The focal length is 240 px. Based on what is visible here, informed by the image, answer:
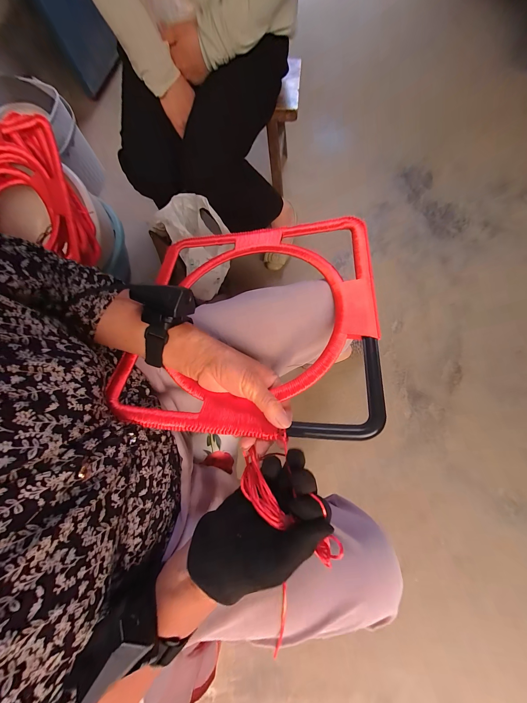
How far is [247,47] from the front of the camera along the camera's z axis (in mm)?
512

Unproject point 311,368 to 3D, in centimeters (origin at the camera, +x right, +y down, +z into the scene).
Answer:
(5.7, 2.1, 29.4)

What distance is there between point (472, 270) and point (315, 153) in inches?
30.51

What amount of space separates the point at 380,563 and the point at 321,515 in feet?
0.548

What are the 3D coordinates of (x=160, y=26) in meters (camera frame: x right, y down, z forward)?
(-0.209, -0.660, 0.497)

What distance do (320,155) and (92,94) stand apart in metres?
1.183

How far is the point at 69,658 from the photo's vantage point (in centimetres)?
17.3

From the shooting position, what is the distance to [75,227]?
62.3 cm

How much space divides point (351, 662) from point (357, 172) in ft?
5.222

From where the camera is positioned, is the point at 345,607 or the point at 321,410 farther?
the point at 321,410

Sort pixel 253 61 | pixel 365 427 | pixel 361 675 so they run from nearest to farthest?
pixel 365 427 → pixel 253 61 → pixel 361 675

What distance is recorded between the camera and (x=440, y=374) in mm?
827

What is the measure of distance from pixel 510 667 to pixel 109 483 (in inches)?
40.90

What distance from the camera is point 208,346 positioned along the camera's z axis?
28.7 centimetres

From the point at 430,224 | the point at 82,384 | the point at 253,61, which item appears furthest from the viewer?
the point at 430,224

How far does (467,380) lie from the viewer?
0.817m

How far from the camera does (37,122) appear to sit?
0.578 metres

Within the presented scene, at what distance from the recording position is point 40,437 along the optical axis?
0.584 feet

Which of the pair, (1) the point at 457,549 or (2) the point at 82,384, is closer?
(2) the point at 82,384

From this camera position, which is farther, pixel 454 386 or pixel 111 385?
pixel 454 386

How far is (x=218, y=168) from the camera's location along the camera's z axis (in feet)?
2.211

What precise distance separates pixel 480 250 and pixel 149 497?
1.276 meters

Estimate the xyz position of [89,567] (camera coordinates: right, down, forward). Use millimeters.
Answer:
(-132, 164, 185)
